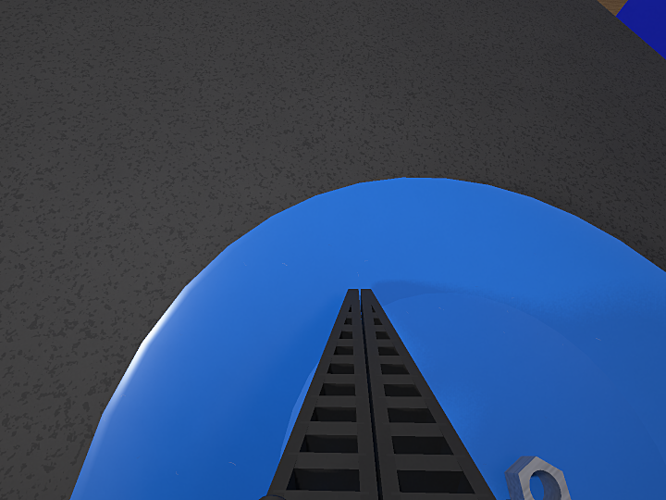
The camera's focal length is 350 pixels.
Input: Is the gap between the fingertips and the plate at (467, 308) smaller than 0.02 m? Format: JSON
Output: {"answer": false}
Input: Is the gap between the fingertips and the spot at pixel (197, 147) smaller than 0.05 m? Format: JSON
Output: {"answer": false}
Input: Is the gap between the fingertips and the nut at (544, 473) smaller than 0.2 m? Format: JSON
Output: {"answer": true}
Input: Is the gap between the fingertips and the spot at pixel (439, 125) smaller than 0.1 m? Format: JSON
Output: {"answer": false}
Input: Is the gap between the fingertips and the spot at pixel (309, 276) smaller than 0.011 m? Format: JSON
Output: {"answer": false}
